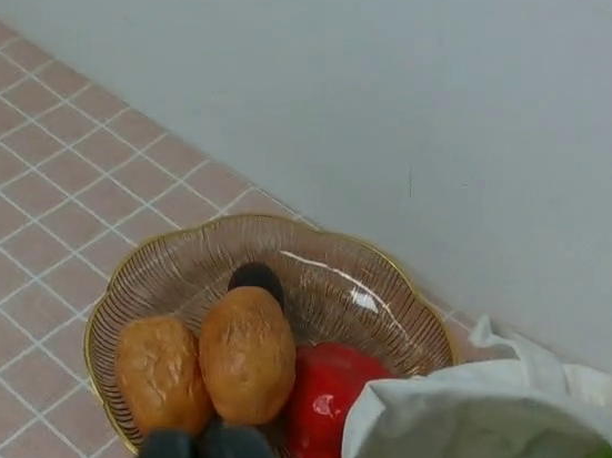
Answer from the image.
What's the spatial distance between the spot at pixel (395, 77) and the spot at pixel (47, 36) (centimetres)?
Close to 34.6 cm.

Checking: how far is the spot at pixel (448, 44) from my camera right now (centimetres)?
61.7 cm.

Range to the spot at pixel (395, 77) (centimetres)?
That's 65.3 cm.

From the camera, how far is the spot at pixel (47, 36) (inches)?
Its depth is about 33.3 in.

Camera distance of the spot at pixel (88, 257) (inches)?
27.3 in.

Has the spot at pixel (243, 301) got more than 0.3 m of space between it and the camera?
Yep.

